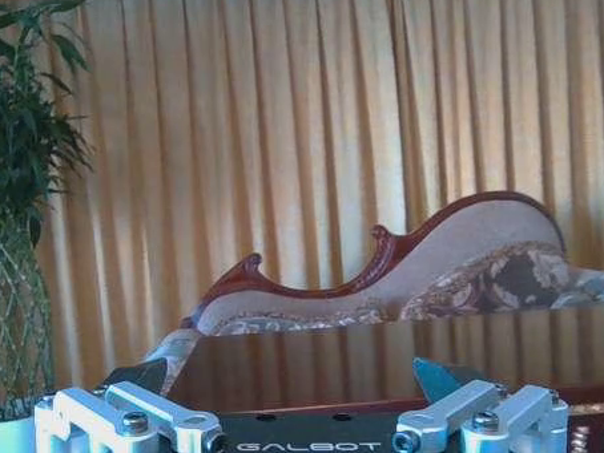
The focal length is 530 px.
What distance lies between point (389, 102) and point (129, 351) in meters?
1.94

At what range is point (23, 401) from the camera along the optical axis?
213.6 centimetres

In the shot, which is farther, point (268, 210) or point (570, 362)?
point (268, 210)

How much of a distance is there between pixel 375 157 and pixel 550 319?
1.88 metres

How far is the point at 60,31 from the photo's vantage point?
270.1 centimetres

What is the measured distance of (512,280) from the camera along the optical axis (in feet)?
6.79

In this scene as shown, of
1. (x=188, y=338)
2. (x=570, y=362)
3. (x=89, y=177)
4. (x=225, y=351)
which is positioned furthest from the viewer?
(x=89, y=177)

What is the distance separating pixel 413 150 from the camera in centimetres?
290.4

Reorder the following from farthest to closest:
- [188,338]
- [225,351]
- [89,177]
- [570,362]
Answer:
[89,177]
[188,338]
[225,351]
[570,362]

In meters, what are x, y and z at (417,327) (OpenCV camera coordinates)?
(0.233, 0.207, 1.076)

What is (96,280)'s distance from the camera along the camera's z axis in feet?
9.05

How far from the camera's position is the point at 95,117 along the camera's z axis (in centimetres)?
274.6

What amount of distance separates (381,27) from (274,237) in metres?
1.25

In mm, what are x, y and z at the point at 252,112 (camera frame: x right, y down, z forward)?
(-269, -608, 2807)

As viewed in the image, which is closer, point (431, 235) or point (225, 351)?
point (225, 351)

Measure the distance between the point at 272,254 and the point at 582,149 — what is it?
1785 millimetres

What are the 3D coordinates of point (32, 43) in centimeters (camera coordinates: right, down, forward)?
(-118.3, -80.7, 224.3)

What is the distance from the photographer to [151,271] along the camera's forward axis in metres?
2.79

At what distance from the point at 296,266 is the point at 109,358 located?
1131mm

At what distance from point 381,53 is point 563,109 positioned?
1.04 m

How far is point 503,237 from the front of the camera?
228.3cm

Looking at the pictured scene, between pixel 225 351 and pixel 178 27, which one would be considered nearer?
pixel 225 351

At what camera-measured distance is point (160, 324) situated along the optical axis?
279.4 cm
